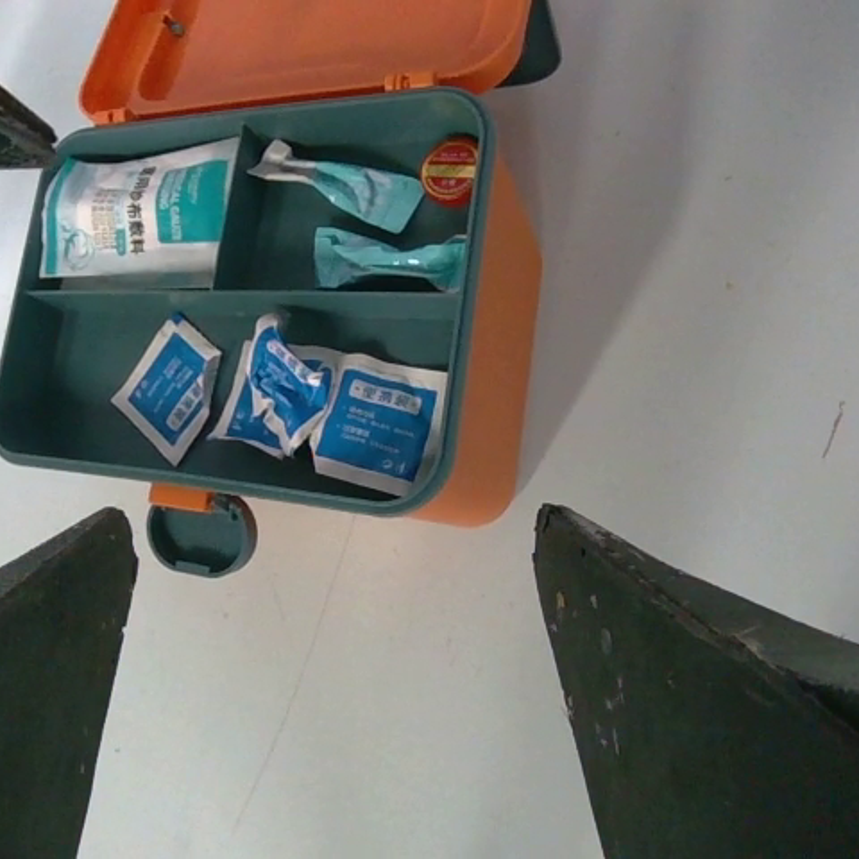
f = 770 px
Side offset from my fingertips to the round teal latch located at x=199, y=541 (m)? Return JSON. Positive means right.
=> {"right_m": -0.055}
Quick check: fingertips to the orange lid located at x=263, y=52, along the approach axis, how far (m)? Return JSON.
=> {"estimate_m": 0.296}
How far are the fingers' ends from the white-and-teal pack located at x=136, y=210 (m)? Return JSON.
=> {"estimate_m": 0.239}
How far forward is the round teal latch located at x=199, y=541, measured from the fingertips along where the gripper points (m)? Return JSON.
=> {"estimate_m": 0.084}
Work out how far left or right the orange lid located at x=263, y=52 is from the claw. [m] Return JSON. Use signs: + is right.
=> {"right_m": -0.035}
